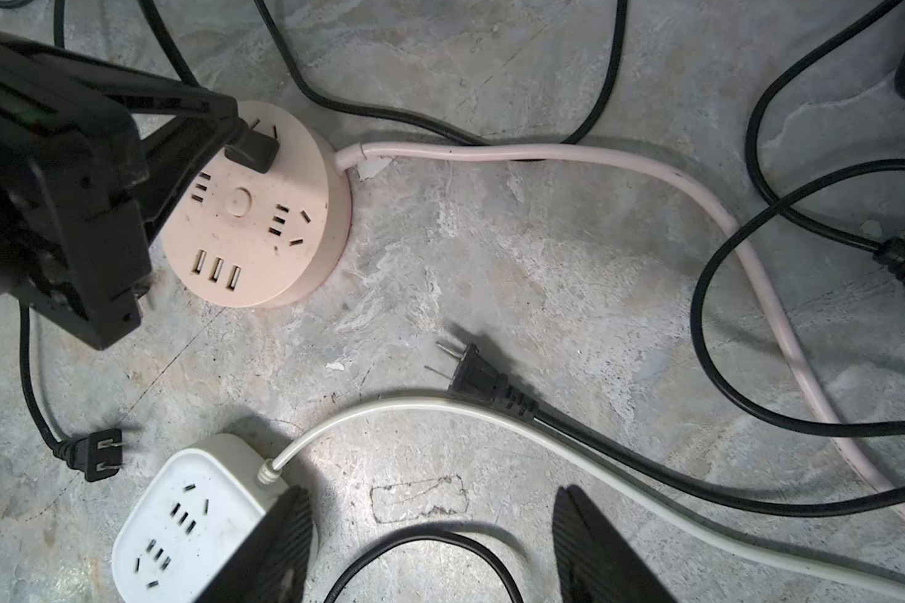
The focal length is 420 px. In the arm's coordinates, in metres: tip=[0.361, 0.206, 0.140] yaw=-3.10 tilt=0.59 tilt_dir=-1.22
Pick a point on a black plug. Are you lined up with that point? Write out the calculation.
Black plug: at (252, 151)
Going straight down, the gripper lands at: (476, 402)
Offset right in the image ≈ -0.112 m
Offset up in the image ≈ 0.122 m
Image right, in the arm's axes = (cos(yaw), sin(yaw)) = (cos(-3.10), sin(-3.10)) = (-0.999, -0.042)
Image up, in the arm's axes = (-sin(yaw), cos(yaw)) = (0.042, -0.999)
Move = offset right × image right + offset up × image up = -0.112 × (-0.999, -0.042) + 0.122 × (0.042, -0.999) = (0.117, -0.117) m
Goal = tip + move = (0.361, 0.206) + (0.117, -0.117) = (0.478, 0.089) m
Distance to move = √(0.117² + (-0.117)²) = 0.165 m
Lined up (within 0.02 m)? 0.165 ≥ 0.02, so no
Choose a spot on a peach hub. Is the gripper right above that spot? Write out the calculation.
Peach hub: at (264, 243)
Going straight down, the gripper lands at: (476, 402)
Offset right in the image ≈ -0.112 m
Offset up in the image ≈ 0.079 m
Image right, in the arm's axes = (cos(yaw), sin(yaw)) = (cos(-3.10), sin(-3.10)) = (-0.999, -0.042)
Image up, in the arm's axes = (-sin(yaw), cos(yaw)) = (0.042, -0.999)
Move = offset right × image right + offset up × image up = -0.112 × (-0.999, -0.042) + 0.079 × (0.042, -0.999) = (0.115, -0.074) m
Goal = tip + move = (0.361, 0.206) + (0.115, -0.074) = (0.476, 0.132) m
Distance to move = √(0.115² + (-0.074)²) = 0.137 m
Lined up (within 0.02 m)? 0.137 ≥ 0.02, so no
